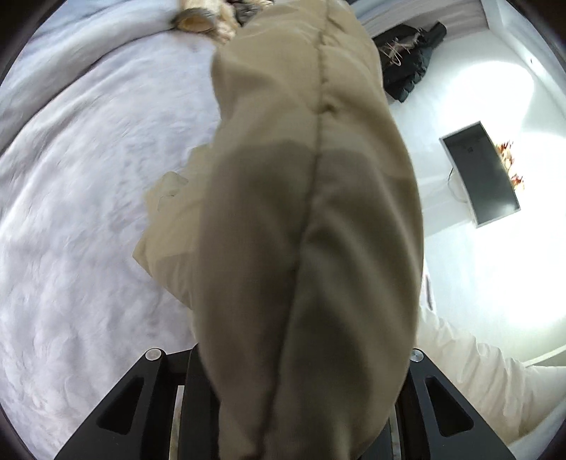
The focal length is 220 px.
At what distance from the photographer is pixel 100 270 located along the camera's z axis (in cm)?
17.3

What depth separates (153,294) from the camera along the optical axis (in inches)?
8.08

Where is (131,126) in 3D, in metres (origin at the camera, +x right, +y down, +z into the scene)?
(-0.232, -0.174, 0.236)

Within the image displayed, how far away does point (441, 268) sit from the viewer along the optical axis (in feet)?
4.471

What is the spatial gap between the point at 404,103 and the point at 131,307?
7.322ft

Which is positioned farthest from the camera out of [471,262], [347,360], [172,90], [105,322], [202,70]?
[471,262]

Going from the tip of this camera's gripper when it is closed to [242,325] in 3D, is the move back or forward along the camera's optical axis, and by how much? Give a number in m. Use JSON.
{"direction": "back", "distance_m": 0.074}

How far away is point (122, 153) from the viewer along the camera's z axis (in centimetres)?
22.1

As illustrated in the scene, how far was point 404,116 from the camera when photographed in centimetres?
148.9

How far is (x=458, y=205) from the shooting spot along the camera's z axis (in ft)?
4.080

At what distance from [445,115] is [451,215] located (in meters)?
0.839

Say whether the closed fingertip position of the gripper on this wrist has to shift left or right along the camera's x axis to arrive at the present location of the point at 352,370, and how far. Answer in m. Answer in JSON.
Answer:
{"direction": "right", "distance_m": 0.018}

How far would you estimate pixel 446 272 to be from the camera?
1.328 m

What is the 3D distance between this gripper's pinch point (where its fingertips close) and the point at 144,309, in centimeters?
16.8

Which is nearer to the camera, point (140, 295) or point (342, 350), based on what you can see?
point (342, 350)

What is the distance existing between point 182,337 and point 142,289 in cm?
6.9

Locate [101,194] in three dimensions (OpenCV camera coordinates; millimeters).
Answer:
(-225, -58, 193)

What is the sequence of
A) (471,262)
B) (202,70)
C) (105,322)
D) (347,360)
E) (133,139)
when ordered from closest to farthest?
(347,360), (105,322), (133,139), (202,70), (471,262)

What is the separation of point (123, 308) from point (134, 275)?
0.129ft

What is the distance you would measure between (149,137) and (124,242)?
167 millimetres

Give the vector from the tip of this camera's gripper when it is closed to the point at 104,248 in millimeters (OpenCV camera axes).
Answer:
(-202, -27, 52)

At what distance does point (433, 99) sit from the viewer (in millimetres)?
1235

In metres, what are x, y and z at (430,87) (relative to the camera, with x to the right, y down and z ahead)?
(1.283, -1.349, 1.219)

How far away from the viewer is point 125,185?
0.217 m

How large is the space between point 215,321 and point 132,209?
9.31 inches

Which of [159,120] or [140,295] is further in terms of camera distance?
[159,120]

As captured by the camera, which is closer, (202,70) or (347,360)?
(347,360)
